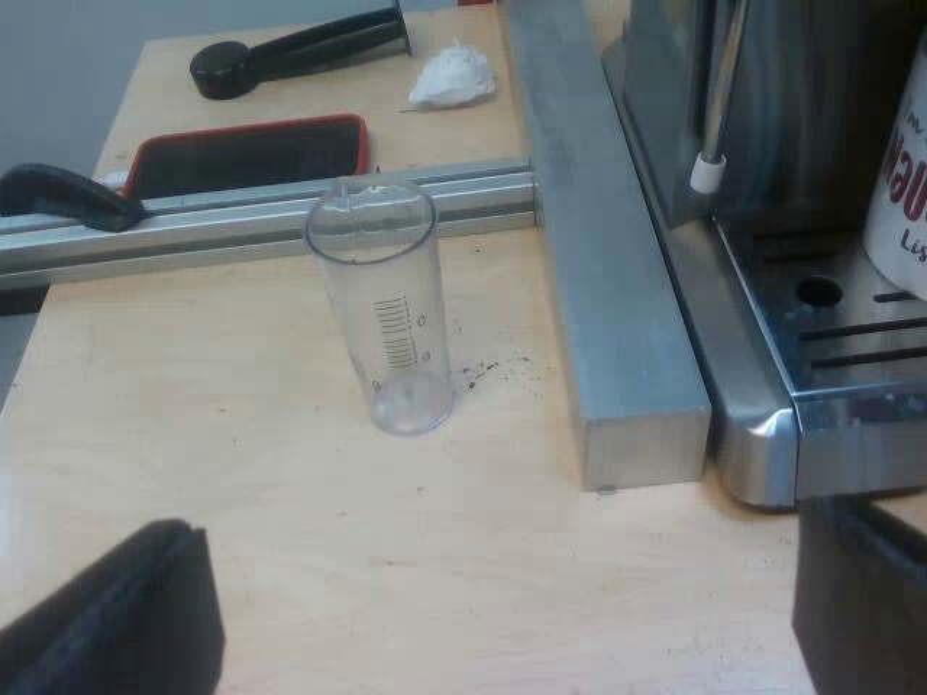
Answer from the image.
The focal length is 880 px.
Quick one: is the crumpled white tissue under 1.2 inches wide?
no
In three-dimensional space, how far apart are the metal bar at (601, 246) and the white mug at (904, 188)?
5.0 inches
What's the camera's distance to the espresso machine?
14.6 inches
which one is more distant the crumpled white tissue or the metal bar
the crumpled white tissue
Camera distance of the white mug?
13.6 inches
